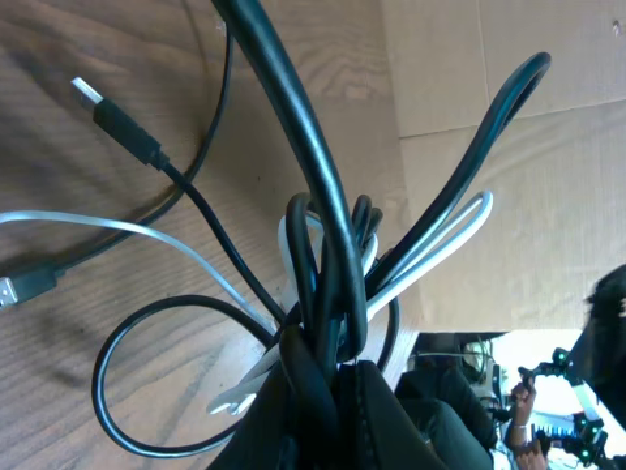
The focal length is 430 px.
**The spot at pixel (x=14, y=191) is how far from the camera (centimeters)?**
18.6 centimeters

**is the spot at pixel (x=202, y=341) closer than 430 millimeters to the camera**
Yes

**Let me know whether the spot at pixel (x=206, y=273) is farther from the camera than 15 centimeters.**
Yes

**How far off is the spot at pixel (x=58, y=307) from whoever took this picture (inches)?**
7.8 inches

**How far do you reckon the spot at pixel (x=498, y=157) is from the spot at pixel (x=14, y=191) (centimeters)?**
74.6 centimeters

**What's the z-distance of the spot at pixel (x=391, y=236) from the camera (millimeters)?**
720 millimeters

